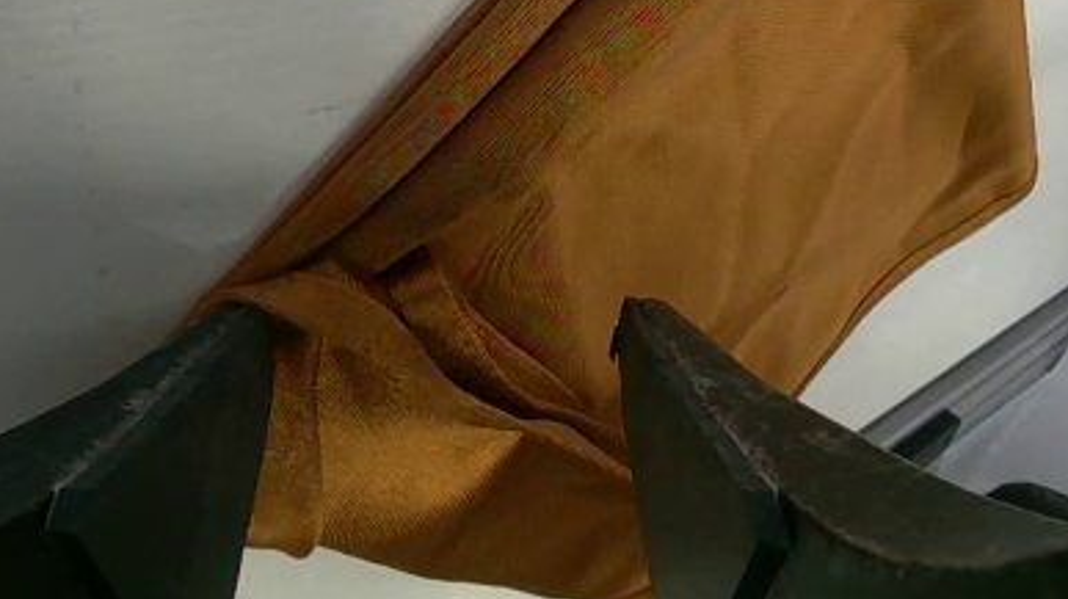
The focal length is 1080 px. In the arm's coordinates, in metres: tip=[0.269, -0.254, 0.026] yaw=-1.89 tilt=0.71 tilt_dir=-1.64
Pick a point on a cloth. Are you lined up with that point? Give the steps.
Cloth: pixel (735, 97)
Going straight down, the gripper lands at: (367, 248)
Offset right in the image ≈ 0.085 m
Offset up in the image ≈ -0.012 m, ignoring height (the point only appears above the landing spot because of the viewpoint)
Image right, in the arm's axes = (cos(yaw), sin(yaw)) = (cos(-1.89), sin(-1.89)) = (-0.314, -0.949)
Image up, in the arm's axes = (-sin(yaw), cos(yaw)) = (0.949, -0.314)
Move = offset right · image right + offset up · image up = 0.085 · (-0.314, -0.949) + (-0.012) · (0.949, -0.314) = (-0.038, -0.077) m
Target = tip + move = (0.269, -0.254) + (-0.038, -0.077) = (0.231, -0.331) m
Distance to move = √((-0.038)² + (-0.077)²) = 0.086 m
Lined up (within 0.02 m)? 0.086 ≥ 0.02, so no
